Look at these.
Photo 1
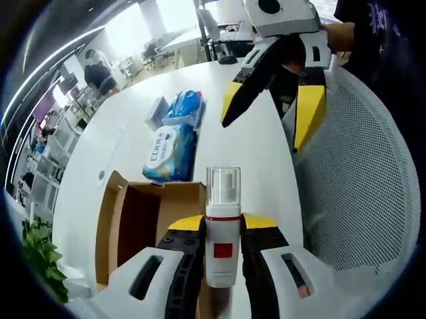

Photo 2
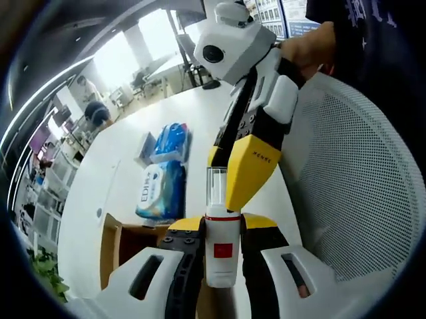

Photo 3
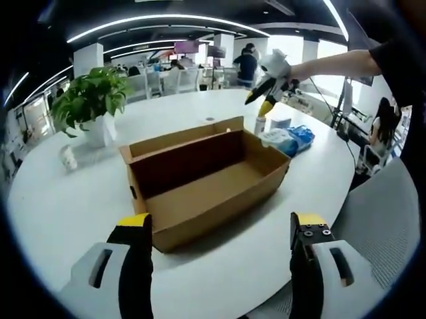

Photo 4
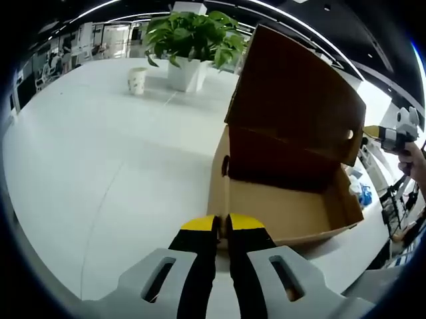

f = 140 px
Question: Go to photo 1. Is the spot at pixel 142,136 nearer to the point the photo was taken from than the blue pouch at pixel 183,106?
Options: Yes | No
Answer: No

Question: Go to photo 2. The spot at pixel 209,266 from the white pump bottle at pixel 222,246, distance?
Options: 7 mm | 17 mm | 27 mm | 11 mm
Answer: 27 mm

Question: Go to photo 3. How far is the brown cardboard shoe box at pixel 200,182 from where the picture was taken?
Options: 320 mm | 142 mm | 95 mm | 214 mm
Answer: 320 mm

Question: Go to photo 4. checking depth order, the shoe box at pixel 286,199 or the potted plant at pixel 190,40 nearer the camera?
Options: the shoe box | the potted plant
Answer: the shoe box

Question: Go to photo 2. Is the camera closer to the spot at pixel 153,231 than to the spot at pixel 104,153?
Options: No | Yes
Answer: Yes

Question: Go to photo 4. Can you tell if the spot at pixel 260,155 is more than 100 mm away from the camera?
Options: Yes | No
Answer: Yes

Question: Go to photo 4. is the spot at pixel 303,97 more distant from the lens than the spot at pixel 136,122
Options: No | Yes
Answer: No

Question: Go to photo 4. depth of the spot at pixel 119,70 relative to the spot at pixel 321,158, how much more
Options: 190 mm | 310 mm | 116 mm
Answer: 310 mm

